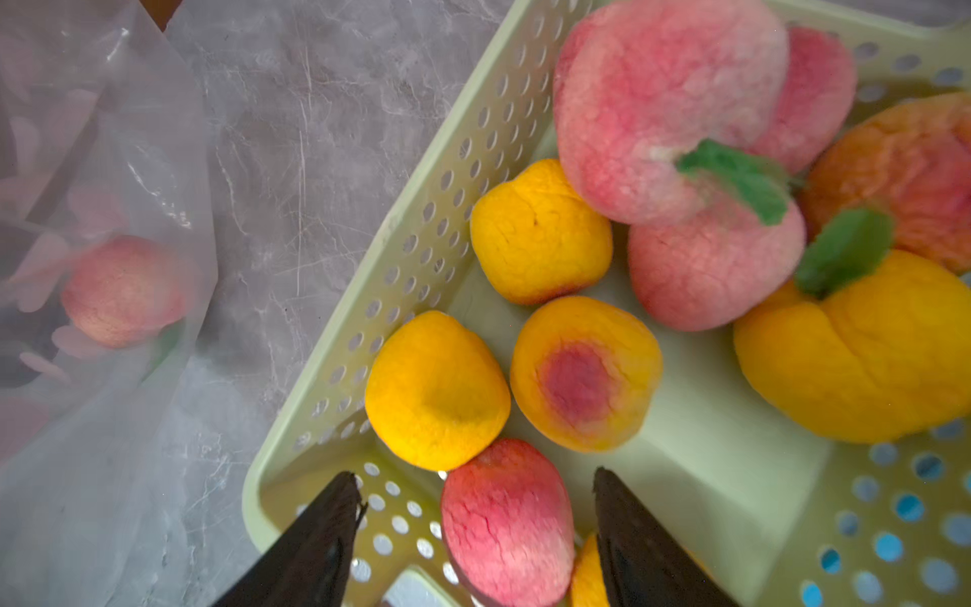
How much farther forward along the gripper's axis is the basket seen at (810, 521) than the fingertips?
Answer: about 0.030 meters
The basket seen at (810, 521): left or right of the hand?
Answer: right
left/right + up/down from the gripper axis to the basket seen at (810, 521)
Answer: right 0.144 meters; down 0.059 meters
